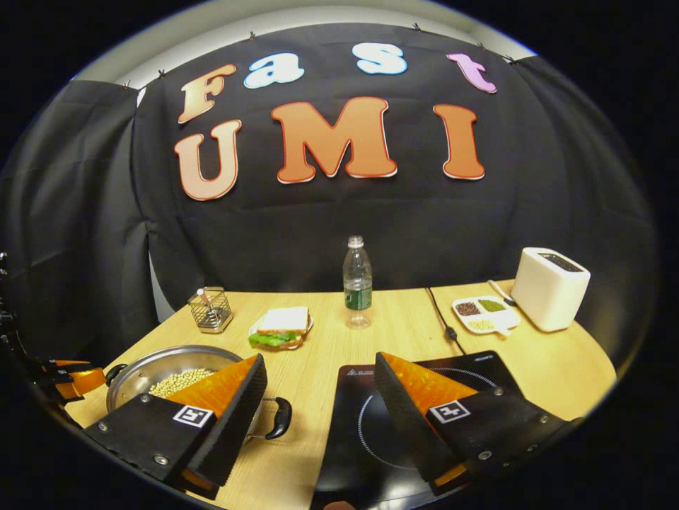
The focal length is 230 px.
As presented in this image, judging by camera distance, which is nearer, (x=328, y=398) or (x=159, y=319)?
(x=328, y=398)

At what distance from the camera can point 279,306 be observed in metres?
0.639

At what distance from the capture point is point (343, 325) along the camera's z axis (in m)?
0.522

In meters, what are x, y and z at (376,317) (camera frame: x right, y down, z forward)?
(0.094, 0.175, 0.539)

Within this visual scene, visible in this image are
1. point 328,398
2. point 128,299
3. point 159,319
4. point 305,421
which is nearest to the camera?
point 305,421

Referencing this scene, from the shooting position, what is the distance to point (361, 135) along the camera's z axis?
574mm

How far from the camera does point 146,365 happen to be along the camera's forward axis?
0.254 metres

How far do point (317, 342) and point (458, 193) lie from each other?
0.612 metres

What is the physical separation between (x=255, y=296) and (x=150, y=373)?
469 millimetres

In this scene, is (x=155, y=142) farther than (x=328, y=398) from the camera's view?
Yes

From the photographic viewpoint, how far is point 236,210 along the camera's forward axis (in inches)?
26.47

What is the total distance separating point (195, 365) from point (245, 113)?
808mm

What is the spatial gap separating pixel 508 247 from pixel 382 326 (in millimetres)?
562

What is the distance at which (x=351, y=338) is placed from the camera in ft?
1.526

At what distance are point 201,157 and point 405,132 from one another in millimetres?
664

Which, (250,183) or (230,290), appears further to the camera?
(230,290)

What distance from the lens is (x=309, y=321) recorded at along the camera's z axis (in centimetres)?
51.9

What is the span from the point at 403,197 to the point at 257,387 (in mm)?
633

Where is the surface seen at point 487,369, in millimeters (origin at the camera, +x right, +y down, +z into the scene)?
(254, 209, 269)

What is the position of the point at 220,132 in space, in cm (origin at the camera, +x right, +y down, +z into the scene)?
(-38.2, -47.3, 57.5)

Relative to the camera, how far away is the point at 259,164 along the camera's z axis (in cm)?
62.0

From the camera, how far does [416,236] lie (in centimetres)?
65.8

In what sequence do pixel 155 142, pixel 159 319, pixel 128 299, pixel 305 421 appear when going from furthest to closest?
pixel 159 319
pixel 128 299
pixel 155 142
pixel 305 421
